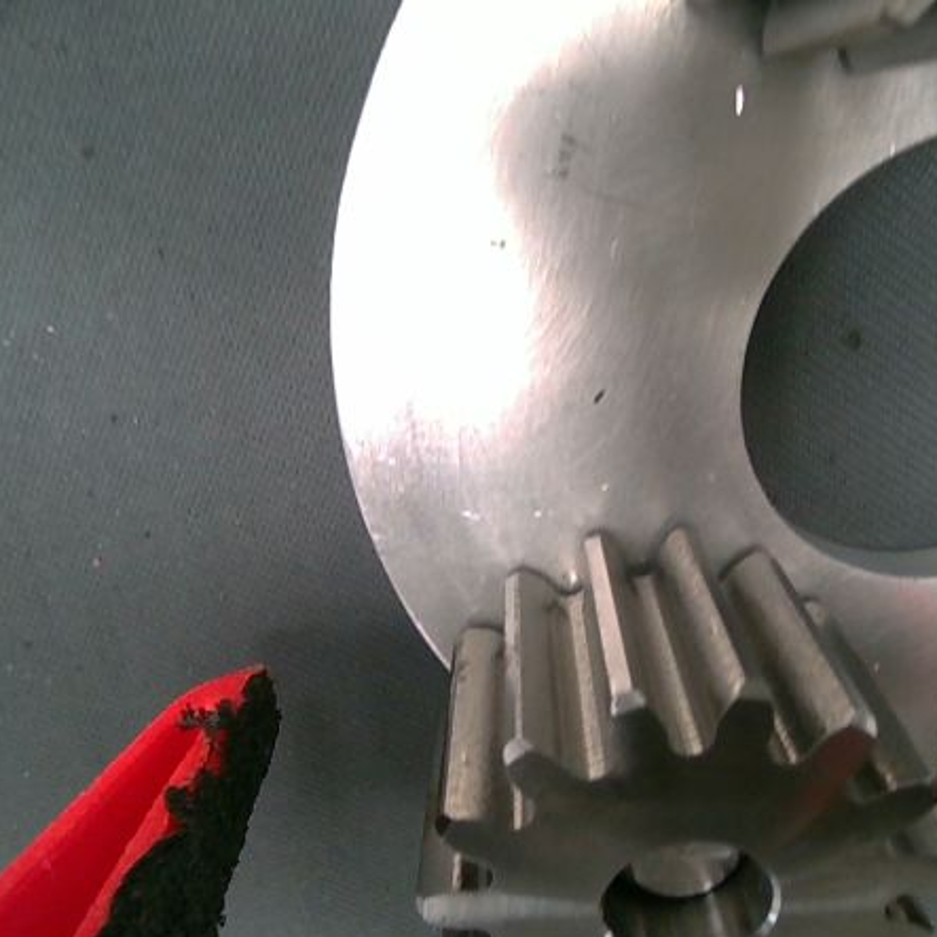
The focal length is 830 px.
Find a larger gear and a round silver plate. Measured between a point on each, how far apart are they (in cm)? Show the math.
Larger gear: pixel (682, 823), depth ≈ 7.2 cm
Round silver plate: pixel (589, 180), depth ≈ 8.0 cm
Offset across the image ≈ 6.0 cm
Depth offset = 8.0 - 7.2 = 0.8 cm
Straight-line distance = √(offset across the image² + depth offset²) = √(6.0² + 0.8²) = 6.1 cm
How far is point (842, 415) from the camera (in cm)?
9.9
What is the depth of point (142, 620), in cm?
10.5
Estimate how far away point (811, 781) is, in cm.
7.2
